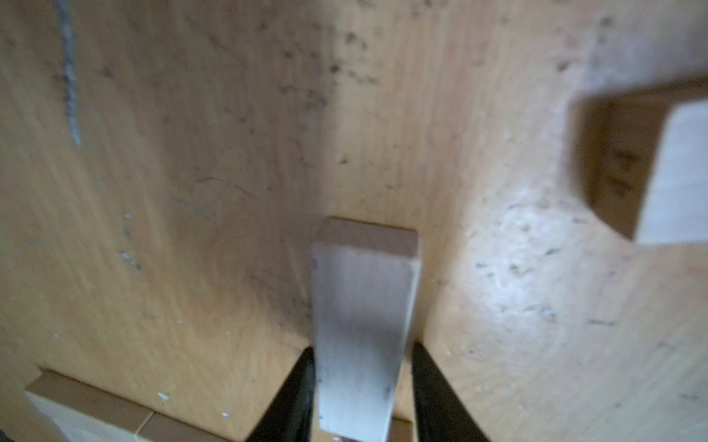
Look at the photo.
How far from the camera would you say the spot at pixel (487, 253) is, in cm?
6.9

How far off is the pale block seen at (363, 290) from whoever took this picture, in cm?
6.7

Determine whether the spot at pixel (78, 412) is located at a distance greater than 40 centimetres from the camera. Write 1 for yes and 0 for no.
0

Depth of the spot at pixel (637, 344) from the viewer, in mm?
72

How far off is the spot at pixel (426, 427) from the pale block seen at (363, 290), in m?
0.048

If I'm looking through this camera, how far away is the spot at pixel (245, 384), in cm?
12.9

